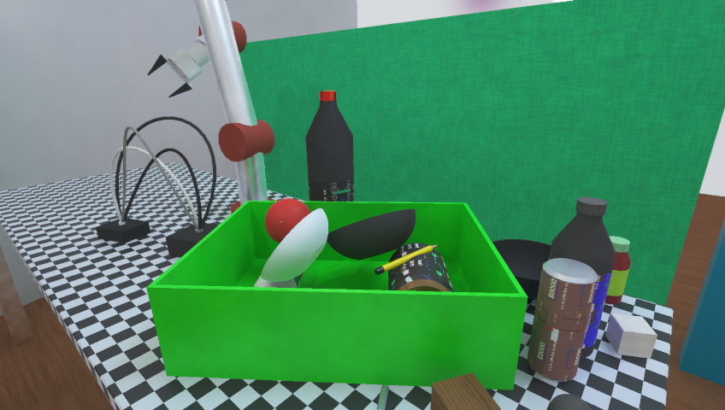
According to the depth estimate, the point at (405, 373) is 408 mm from the camera.
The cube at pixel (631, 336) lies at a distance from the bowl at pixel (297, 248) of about 421 mm.
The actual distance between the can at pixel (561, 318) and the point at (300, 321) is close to 279 mm.
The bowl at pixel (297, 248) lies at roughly 453 mm from the camera.
